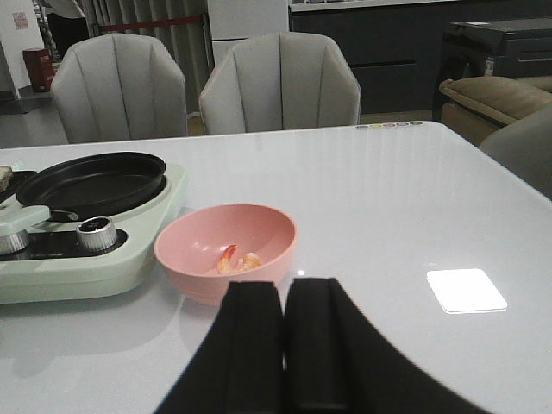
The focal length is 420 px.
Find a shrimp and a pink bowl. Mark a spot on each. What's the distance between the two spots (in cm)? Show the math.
Shrimp: pixel (250, 260), depth ≈ 42.9 cm
Pink bowl: pixel (191, 245), depth ≈ 43.5 cm
Gap across the image ≈ 6.3 cm
Depth gap = 43.5 - 42.9 = 0.6 cm
Total distance = √(gap across the image² + depth gap²) = √(6.3² + 0.6²) = 6.3 cm
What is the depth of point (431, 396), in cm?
6.8
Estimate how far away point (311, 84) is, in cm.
128.9
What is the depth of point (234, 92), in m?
1.30
